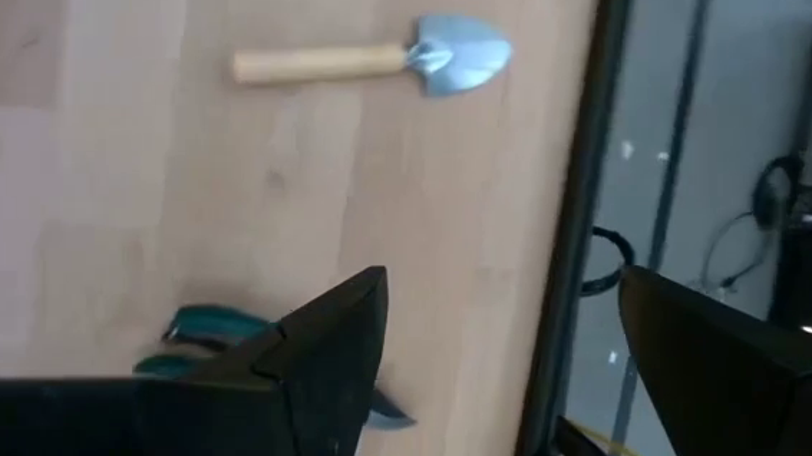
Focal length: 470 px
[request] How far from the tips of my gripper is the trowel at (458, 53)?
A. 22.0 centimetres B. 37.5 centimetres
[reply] A
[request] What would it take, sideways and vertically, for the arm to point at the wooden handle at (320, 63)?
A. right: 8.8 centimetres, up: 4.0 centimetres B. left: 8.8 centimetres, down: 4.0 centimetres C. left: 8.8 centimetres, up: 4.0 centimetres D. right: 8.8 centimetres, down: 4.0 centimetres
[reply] C
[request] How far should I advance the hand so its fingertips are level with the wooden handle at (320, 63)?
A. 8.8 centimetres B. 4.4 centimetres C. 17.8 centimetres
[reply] C
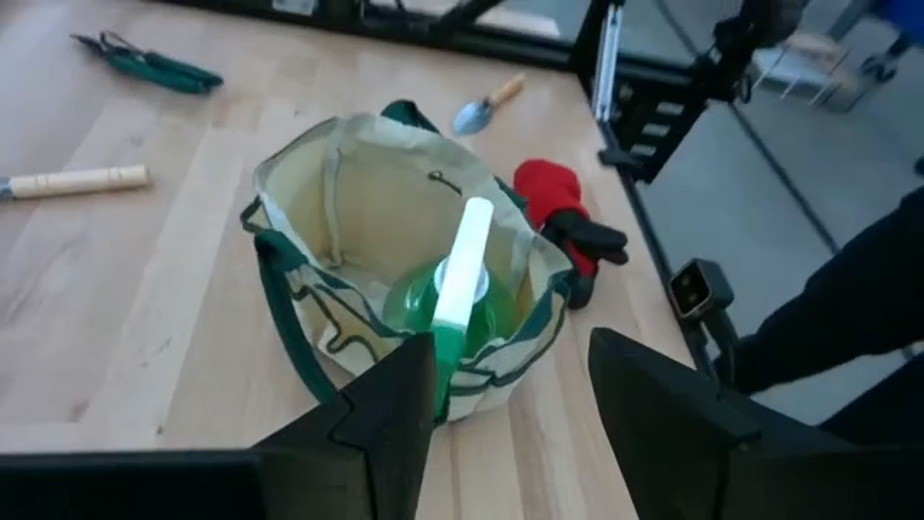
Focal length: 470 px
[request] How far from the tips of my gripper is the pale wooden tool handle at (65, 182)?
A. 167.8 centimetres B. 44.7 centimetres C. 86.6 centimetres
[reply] B
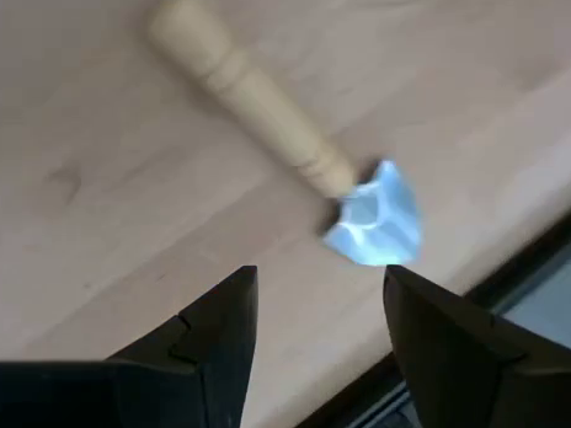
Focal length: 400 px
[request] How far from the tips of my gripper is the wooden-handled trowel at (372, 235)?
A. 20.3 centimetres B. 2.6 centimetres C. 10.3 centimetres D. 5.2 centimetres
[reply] C
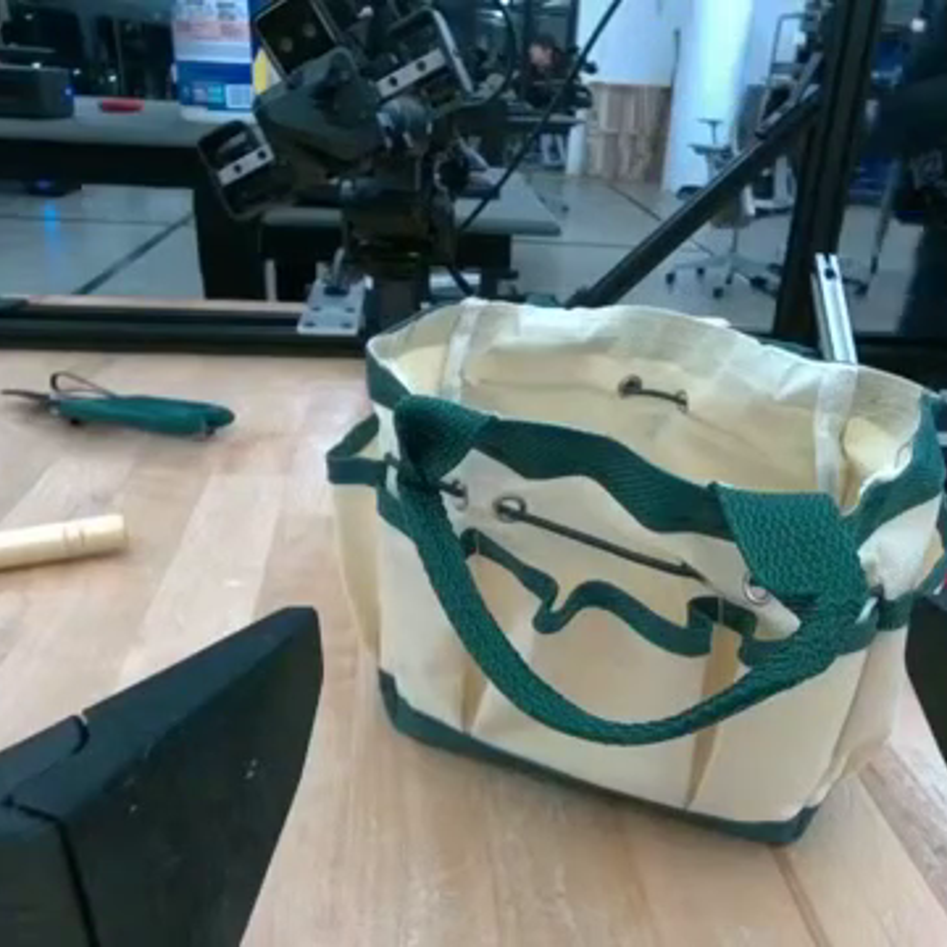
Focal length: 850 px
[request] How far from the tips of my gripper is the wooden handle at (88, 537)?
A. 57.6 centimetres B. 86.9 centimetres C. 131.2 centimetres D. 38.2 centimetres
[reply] D
